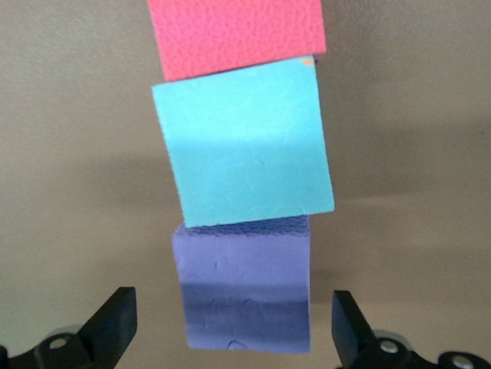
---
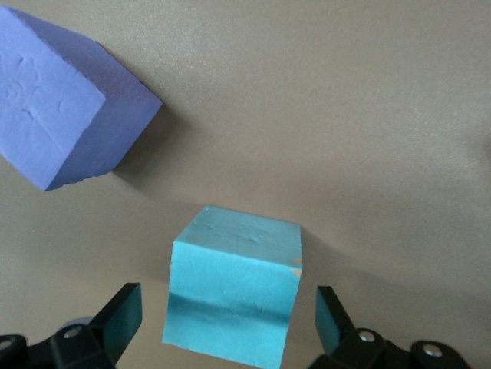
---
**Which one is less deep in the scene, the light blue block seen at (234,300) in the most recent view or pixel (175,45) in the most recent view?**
light blue block seen at (234,300) in the most recent view

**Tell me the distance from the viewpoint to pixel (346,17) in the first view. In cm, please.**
15.9

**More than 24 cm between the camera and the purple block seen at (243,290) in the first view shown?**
No.

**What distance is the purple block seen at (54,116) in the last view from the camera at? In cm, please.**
13.1

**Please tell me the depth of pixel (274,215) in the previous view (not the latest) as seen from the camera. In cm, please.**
12.9

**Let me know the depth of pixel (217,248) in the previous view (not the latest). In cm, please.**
13.9

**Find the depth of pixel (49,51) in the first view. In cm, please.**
18.7

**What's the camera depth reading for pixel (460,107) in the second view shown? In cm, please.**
16.2

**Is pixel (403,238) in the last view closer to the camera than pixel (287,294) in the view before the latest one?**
No.

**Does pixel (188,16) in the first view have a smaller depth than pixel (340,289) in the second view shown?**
Yes.

